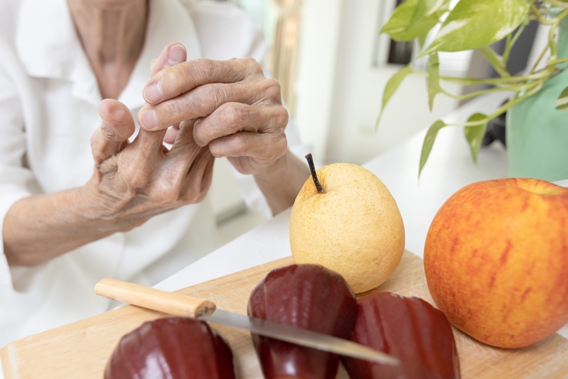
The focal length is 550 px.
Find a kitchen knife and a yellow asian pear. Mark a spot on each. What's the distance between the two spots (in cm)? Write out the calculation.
Kitchen knife: at (233, 319), depth ≈ 31.8 cm
Yellow asian pear: at (347, 225), depth ≈ 36.4 cm
Gap in the image plane ≈ 8.8 cm
Depth gap = 36.4 - 31.8 = 4.6 cm
Straight-line distance = sqrt(gap in the image plane^2 + depth gap^2) = sqrt(8.8^2 + 4.6^2) = 9.9 cm
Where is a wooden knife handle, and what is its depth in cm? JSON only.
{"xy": [154, 298], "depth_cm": 34.9}
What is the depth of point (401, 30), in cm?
47.5
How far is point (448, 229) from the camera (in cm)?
34.3
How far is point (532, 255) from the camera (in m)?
0.313
